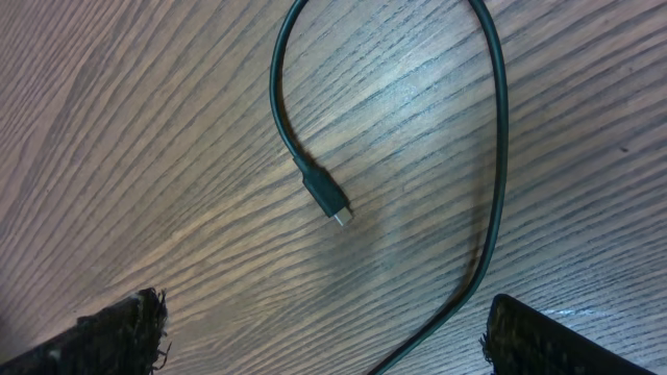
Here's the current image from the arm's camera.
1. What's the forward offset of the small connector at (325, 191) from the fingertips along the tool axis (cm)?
8.1 cm
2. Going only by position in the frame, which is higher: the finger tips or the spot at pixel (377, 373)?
the finger tips
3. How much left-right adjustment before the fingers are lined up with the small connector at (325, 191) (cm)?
left by 0.3 cm
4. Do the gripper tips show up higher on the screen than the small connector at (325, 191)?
no
